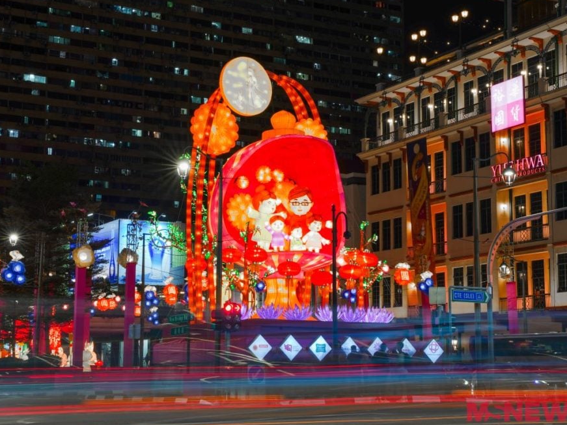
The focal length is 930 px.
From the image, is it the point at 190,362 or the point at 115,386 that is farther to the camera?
the point at 190,362

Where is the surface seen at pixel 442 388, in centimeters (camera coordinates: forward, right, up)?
(2838, 482, -535)

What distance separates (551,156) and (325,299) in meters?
14.2

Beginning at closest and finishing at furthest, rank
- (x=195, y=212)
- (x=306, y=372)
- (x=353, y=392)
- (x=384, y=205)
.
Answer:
(x=353, y=392), (x=306, y=372), (x=195, y=212), (x=384, y=205)

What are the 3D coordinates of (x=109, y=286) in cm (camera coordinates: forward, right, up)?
(6912, -1293, -550)

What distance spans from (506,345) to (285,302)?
1620 centimetres

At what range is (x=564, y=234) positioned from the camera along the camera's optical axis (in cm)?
4853

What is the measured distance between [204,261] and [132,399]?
67.3 ft

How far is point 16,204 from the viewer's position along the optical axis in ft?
219

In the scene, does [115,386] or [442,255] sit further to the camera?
[442,255]

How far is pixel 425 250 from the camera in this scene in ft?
172

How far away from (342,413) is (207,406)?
4198 mm

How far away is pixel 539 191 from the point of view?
51.1 meters

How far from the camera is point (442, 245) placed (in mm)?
57424

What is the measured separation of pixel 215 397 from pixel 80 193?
160 ft

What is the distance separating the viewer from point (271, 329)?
43.4 meters

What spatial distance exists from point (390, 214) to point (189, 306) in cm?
2163

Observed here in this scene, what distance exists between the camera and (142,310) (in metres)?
49.5

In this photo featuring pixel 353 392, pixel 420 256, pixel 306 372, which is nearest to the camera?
pixel 353 392

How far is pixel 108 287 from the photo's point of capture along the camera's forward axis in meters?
68.9

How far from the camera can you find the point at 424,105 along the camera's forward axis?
198 ft

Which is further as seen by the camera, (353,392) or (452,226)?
(452,226)

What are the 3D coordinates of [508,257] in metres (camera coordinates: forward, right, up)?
(49.07, 11.80, -2.35)
